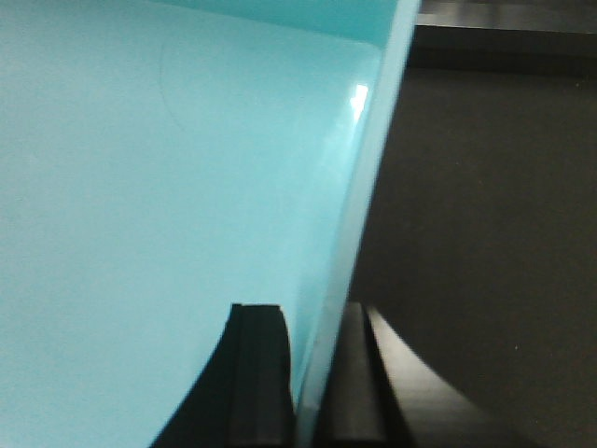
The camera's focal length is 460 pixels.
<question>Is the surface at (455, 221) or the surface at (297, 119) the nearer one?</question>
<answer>The surface at (297, 119)</answer>
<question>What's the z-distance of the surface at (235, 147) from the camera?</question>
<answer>19.8 cm</answer>
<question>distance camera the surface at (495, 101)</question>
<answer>73.0 cm</answer>
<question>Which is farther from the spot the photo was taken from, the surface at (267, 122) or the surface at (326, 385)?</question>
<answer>The surface at (267, 122)</answer>
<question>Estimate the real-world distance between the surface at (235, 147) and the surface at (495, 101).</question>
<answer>64.7 cm</answer>
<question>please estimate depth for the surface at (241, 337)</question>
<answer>9.7 cm</answer>
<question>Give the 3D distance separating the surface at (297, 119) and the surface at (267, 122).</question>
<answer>1.3 cm</answer>
